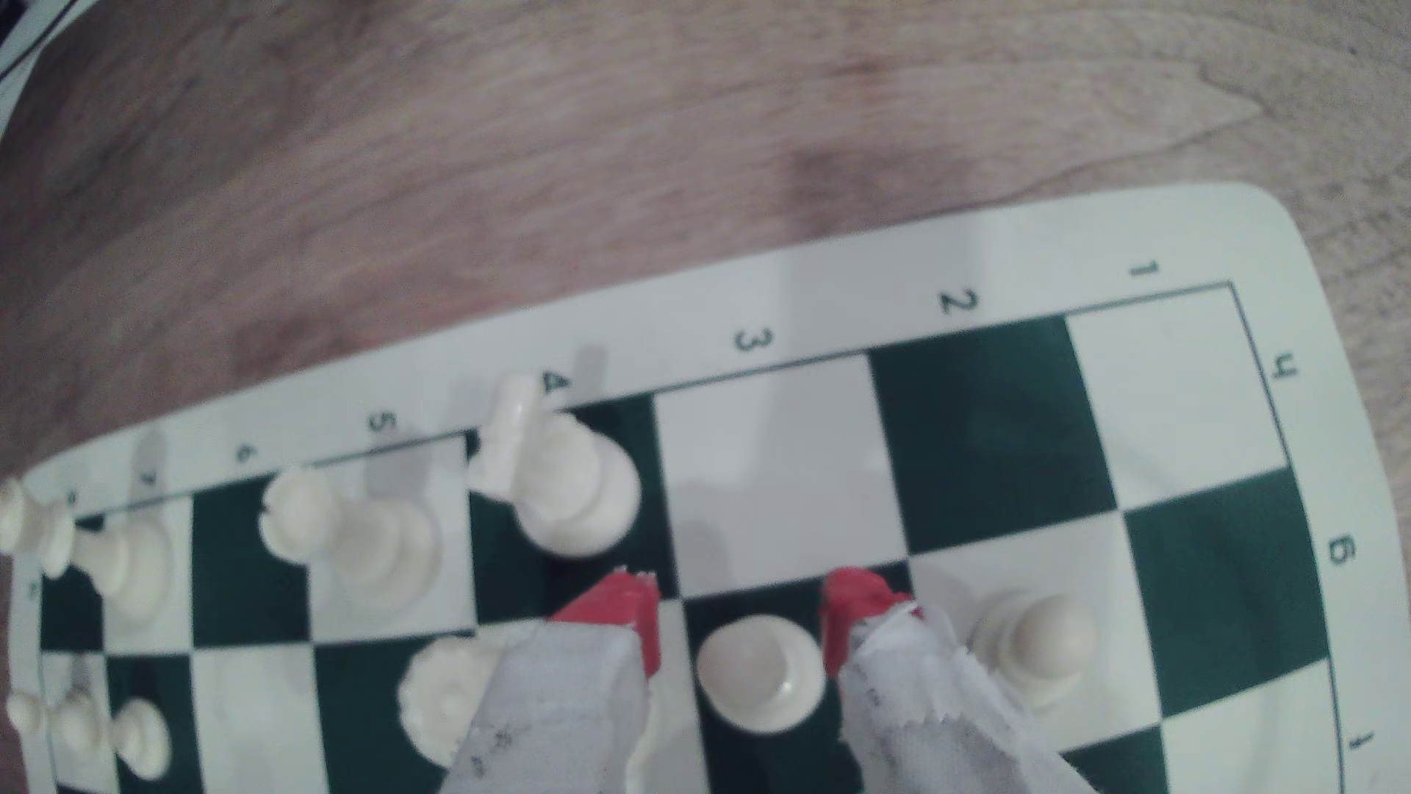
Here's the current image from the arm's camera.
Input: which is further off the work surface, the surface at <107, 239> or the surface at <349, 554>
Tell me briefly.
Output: The one that's higher is the surface at <349, 554>.
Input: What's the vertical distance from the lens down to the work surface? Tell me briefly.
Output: The lens's height over the work surface is 5.7 in.
